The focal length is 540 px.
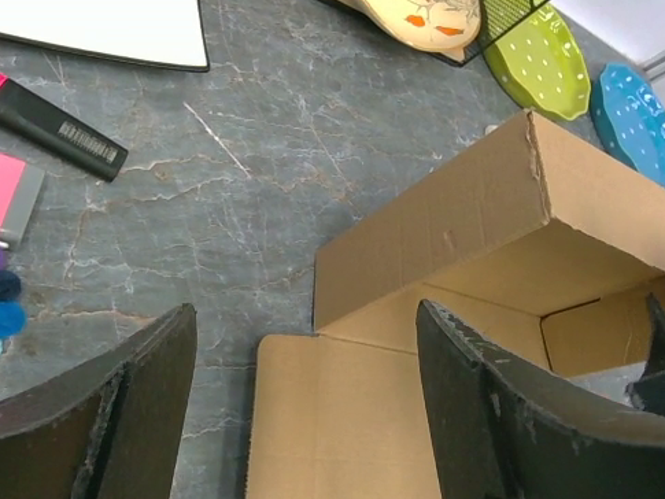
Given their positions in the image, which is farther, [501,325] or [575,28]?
[575,28]

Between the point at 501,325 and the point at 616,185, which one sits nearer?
the point at 616,185

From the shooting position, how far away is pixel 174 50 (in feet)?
1.120

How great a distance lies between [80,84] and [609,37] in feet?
2.709

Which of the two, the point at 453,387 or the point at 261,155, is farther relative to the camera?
the point at 261,155

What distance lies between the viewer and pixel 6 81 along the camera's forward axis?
279 millimetres

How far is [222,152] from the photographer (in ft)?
1.195

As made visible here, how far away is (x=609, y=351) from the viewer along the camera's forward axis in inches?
17.73

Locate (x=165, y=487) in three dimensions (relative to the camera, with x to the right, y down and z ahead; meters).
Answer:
(-0.037, 0.053, 0.118)

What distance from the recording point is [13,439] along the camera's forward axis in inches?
2.38

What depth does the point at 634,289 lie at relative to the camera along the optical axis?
1.441 ft

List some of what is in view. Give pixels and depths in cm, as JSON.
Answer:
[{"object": "raised wall", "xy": [481, 222], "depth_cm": 25.7}]

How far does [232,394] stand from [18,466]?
265mm

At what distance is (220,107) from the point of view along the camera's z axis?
1.227 ft

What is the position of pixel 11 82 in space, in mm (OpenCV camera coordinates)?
(-173, -90, 280)

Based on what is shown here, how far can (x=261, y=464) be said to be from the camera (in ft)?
0.971

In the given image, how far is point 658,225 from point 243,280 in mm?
241

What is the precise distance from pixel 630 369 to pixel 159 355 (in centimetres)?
59.1
